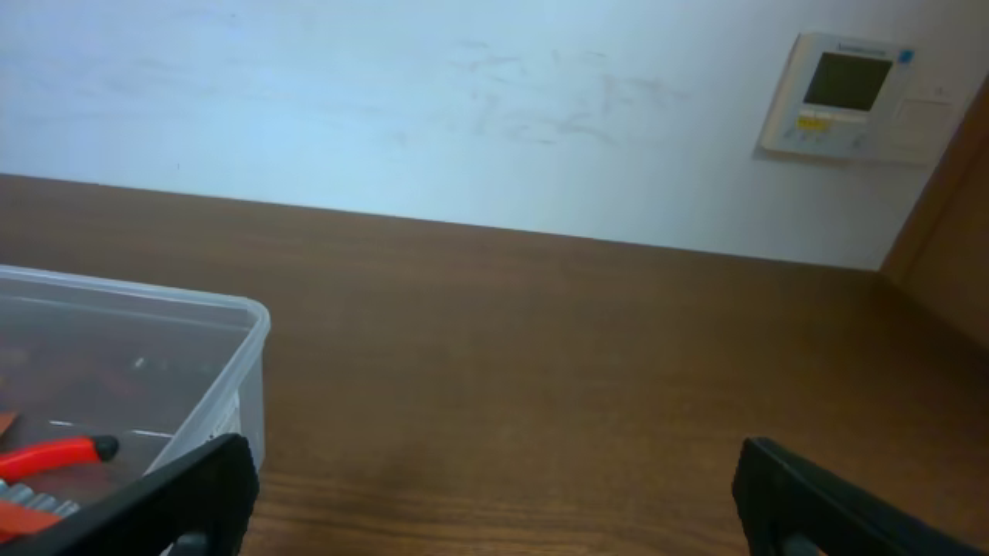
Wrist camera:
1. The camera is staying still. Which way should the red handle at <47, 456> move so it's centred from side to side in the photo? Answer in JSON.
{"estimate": "right"}
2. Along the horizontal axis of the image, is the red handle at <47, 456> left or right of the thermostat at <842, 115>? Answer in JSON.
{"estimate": "left"}
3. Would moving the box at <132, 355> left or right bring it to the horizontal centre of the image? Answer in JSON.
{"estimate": "right"}
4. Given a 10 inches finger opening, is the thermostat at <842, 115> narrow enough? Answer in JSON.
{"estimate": true}
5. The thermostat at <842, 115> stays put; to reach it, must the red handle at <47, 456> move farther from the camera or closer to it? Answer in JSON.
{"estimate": "farther"}
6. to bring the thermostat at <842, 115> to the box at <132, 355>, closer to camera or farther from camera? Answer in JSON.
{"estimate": "closer"}
